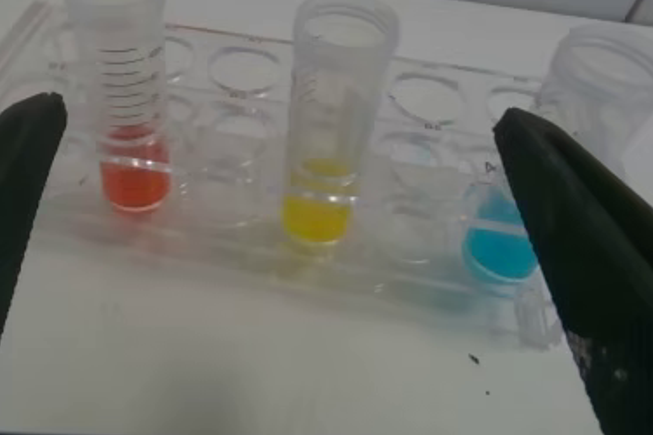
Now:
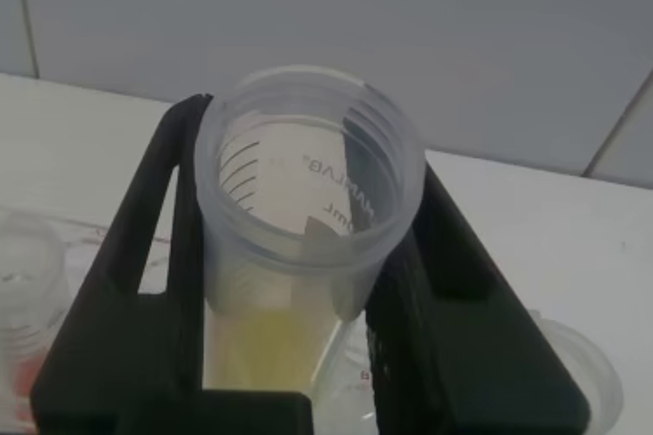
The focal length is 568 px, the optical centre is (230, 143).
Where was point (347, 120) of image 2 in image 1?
moved
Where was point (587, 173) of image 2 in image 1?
[629, 19]
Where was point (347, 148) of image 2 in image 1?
moved
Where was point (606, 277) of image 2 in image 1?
hidden
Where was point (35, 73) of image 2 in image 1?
out of view
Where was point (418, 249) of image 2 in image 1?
on the gripper
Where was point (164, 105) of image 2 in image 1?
out of view
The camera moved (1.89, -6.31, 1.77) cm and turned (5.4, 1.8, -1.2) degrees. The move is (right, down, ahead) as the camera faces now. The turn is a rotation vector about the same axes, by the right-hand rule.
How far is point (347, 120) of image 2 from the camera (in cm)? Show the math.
Match in image 1: it moved, so can't triangulate
Estimated depth ≈ 10.7 cm
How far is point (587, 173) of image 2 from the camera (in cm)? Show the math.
Match in image 1: (629, 19)
Lens distortion: small
Corrected for the turn = (629, 19) rotated by (-5.4, -1.8, 1.2) degrees = (599, 84)
Disparity in y = 84 - 173 = -89 px
Pixels from centre = 84 - 143 = -59 px
Depth = (focal length · move down - pixels from centre · move ahead) / disparity = (568 · (-6.31) - (-59) · 1.77) / (-89) = (-3584.08 - (-104.43)) / (-89) = -3479.65 / (-89) = 39.1 cm
